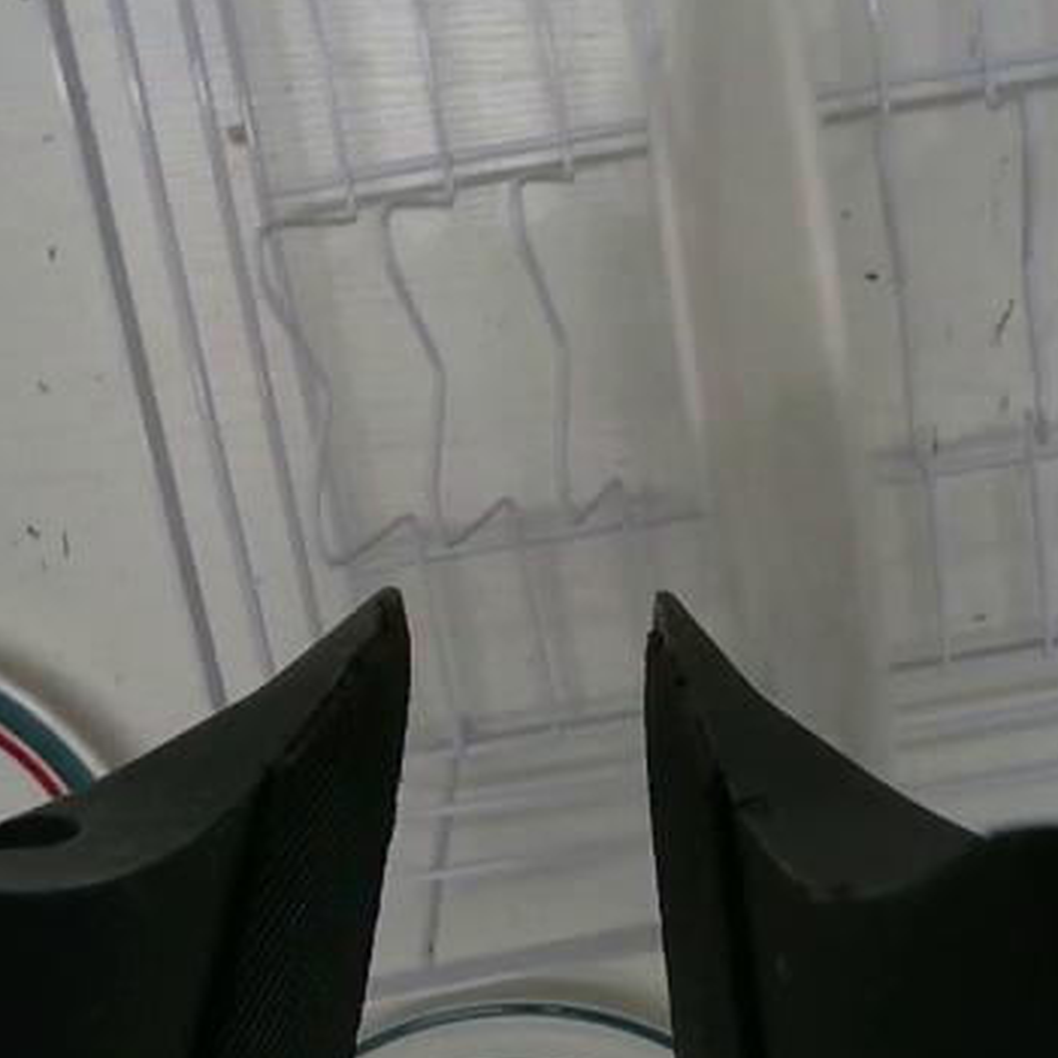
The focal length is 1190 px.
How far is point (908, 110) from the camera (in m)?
0.346
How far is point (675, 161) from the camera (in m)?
0.347
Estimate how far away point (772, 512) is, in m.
0.367
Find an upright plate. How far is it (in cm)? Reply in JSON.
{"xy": [760, 288], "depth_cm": 35.5}
